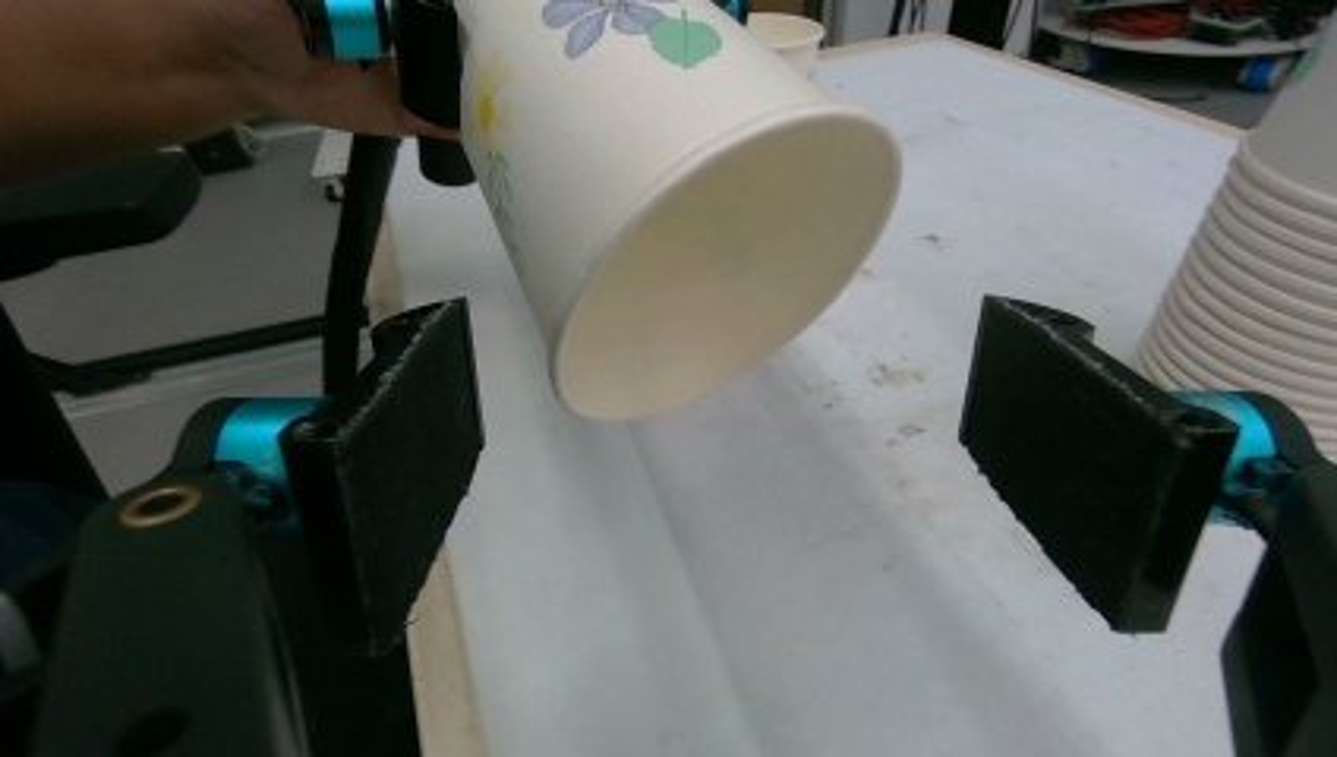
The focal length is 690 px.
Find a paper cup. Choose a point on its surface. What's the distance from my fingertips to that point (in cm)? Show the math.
Where the fingertips would meet: pixel (722, 417), depth ≈ 11.2 cm
Paper cup: pixel (688, 181), depth ≈ 8.9 cm
Forward = object depth - fingertip depth = 8.9 - 11.2 = -2.3 cm
Right of the fingertips ≈ -0.6 cm
Down from the fingertips ≈ -3.2 cm
Straight-line distance = √(forward² + right² + down²) = √((-2.3)² + (-0.6)² + (-3.2)²) = 4.0 cm
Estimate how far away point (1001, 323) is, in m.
0.102
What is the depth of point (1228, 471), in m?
0.077
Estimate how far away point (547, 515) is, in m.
0.226
